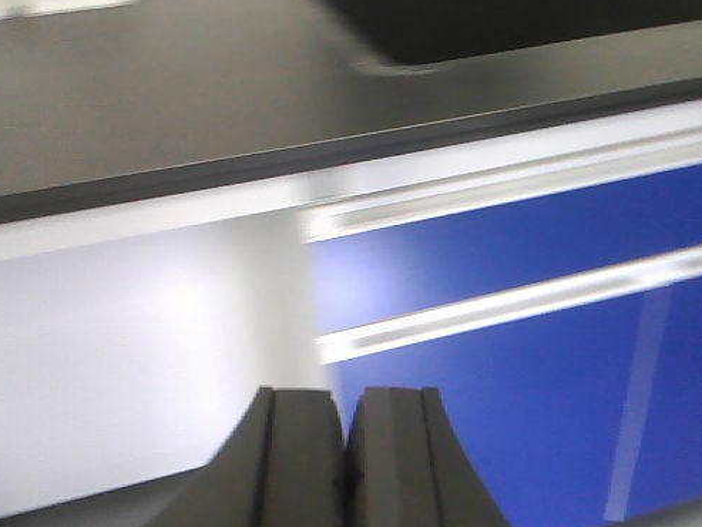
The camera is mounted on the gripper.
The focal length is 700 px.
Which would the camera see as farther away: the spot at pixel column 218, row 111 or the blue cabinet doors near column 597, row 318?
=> the blue cabinet doors near column 597, row 318
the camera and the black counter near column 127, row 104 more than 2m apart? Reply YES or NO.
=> NO
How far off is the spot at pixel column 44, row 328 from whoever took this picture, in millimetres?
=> 1072mm
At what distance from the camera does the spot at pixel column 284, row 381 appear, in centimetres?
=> 117.8cm
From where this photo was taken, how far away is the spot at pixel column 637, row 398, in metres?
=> 0.870m
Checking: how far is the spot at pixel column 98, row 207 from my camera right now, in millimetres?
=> 544mm
